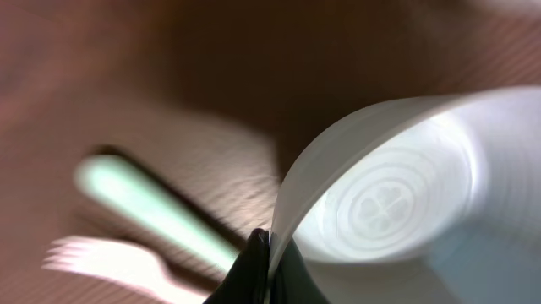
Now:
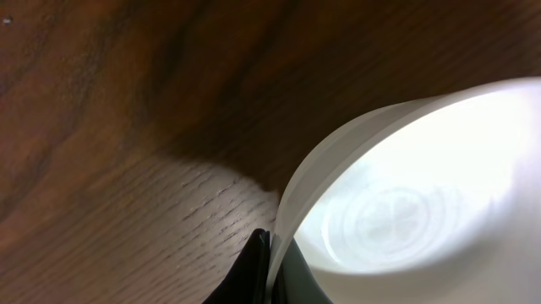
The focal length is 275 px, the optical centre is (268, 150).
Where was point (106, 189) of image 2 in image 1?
out of view
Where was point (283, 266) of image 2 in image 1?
on the gripper
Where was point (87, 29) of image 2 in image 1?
out of view
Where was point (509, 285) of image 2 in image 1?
out of view
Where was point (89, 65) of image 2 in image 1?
out of view
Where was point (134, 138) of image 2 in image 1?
out of view
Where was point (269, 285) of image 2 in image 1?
on the gripper
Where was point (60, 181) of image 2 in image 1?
out of view
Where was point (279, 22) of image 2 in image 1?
out of view
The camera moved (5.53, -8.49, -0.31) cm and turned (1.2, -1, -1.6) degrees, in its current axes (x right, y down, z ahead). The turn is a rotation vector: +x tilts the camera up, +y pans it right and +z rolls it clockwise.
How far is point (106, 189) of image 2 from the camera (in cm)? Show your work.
Same point in image 1: out of view, so can't triangulate
Estimated depth ≈ 11.3 cm
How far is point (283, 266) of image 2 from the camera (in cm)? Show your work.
Same point in image 1: it moves with the camera, so can't triangulate
Estimated depth ≈ 6.6 cm
